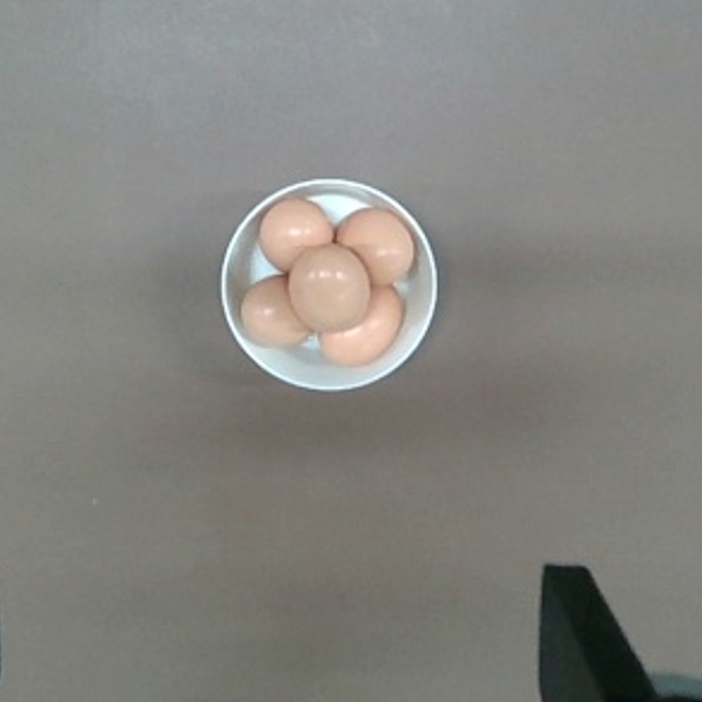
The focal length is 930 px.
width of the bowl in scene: 12.1 cm
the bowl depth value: 53.2 cm
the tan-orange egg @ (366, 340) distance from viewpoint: 51.6 cm
